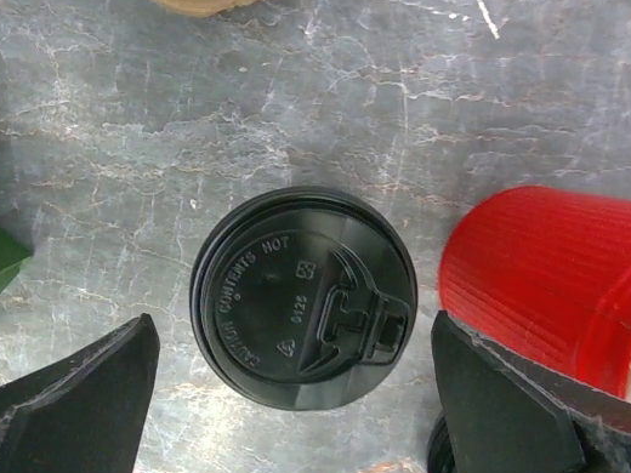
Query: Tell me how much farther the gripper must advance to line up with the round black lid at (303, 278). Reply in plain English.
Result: 4 centimetres or so.
